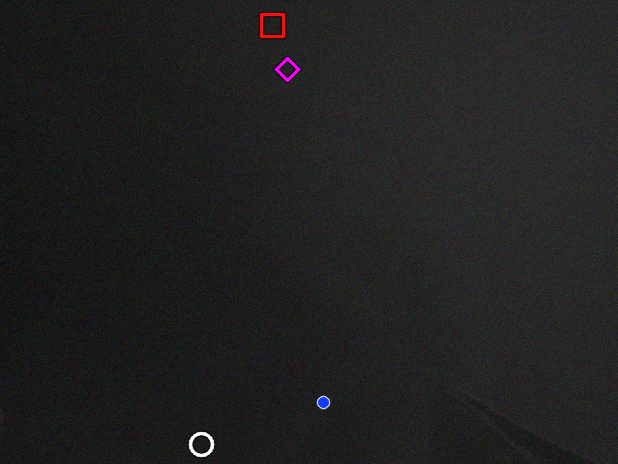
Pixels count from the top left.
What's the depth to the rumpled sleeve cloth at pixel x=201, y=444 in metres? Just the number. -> 0.168
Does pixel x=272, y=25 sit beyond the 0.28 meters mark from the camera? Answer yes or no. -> no
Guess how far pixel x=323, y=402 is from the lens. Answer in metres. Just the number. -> 0.175
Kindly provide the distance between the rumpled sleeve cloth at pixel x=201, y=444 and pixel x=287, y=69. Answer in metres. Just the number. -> 0.088
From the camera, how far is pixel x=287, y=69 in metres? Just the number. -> 0.134
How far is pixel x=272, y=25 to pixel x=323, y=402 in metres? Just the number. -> 0.089
